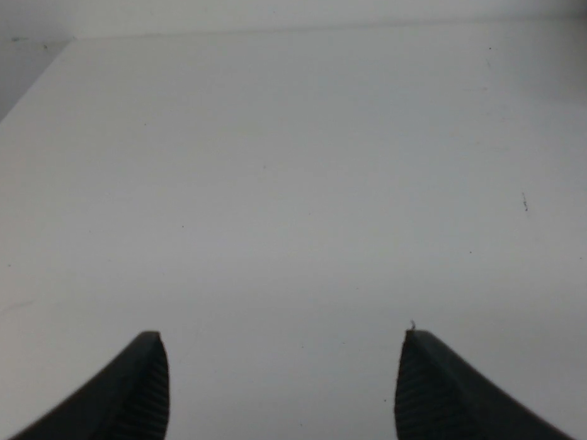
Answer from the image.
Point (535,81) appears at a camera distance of 0.45 meters.
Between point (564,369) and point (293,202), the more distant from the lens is point (293,202).
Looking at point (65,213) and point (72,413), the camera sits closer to point (72,413).
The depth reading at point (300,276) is 0.30 meters.
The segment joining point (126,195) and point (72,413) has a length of 0.30 meters.
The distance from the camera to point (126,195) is 0.36 meters.
